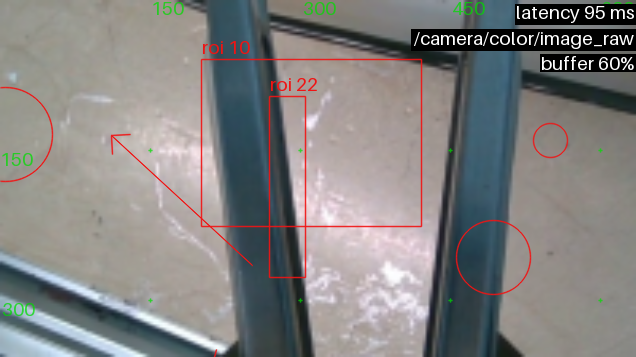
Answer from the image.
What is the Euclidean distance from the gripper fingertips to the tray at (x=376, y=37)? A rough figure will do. 5 in
